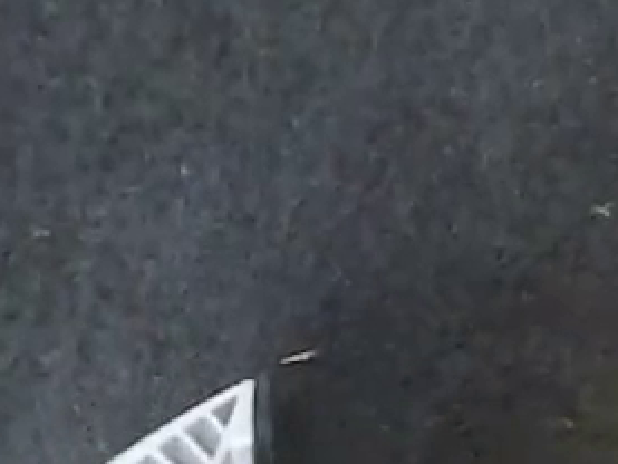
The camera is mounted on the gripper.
Q: Depth of the black worktop at 300,5 from the viewer (cm)?
A: 11.7
Q: Depth of point 54,206 from the viewer (cm)?
A: 11.9
Q: Depth of point 440,213 from the viewer (cm)?
A: 12.1
Q: Depth of point 23,411 from the viewer (cm)?
A: 12.4
Q: Depth of point 523,355 from the viewer (cm)?
A: 12.5
Q: Depth of point 364,137 from the viewer (cm)?
A: 12.0
